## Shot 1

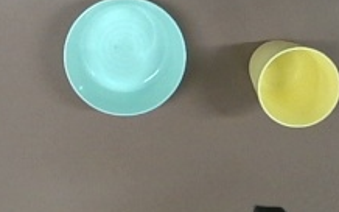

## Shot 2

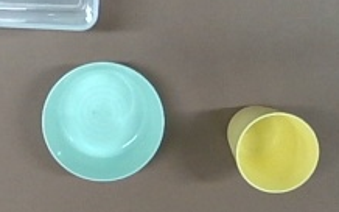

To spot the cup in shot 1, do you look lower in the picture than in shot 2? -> no
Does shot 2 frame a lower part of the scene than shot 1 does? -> no
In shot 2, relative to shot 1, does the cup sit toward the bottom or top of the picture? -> bottom
